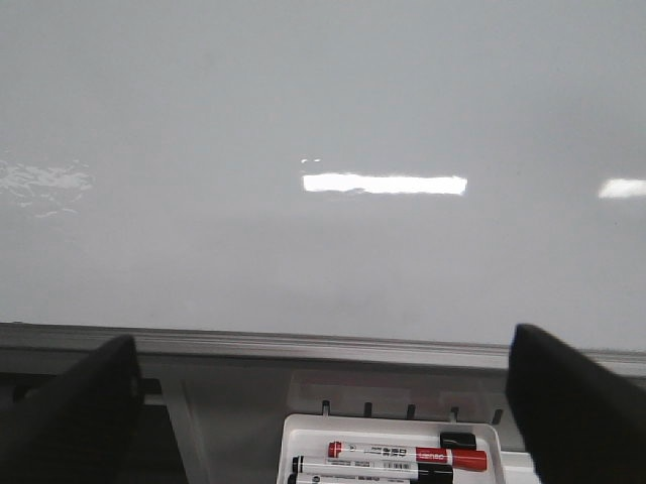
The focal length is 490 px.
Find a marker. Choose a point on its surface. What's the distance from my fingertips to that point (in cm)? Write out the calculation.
Where the fingertips would meet: pixel (330, 365), depth ≈ 11.7 cm
Marker: pixel (458, 458), depth ≈ 45.2 cm
Ahead = object depth - fingertip depth = 45.2 - 11.7 = 33.5 cm
Right of the fingertips ≈ 11.9 cm
Down from the fingertips ≈ 17.4 cm
Straight-line distance = √(ahead² + right² + down²) = √(33.5² + 11.9² + 17.4²) = 39.6 cm
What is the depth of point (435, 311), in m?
0.364
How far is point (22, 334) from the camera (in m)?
0.379
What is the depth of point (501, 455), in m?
0.452
